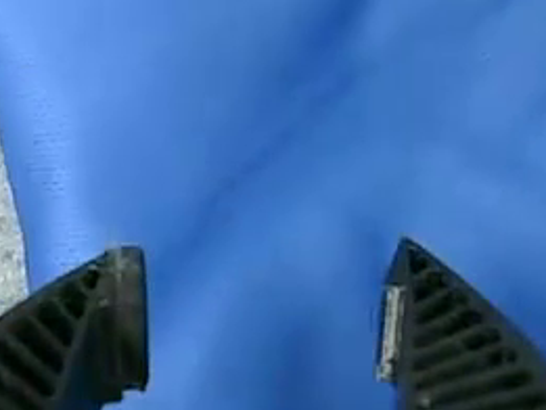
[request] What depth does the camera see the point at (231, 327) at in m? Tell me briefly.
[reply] The camera is separated from the point at (231, 327) by 0.175m.
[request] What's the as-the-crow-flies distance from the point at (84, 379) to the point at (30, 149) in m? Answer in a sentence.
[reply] Measured in 3D, the distance from the point at (84, 379) to the point at (30, 149) is 0.063m.
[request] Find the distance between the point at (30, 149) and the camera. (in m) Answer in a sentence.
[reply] As far as I can tell, the point at (30, 149) is 0.165m from the camera.
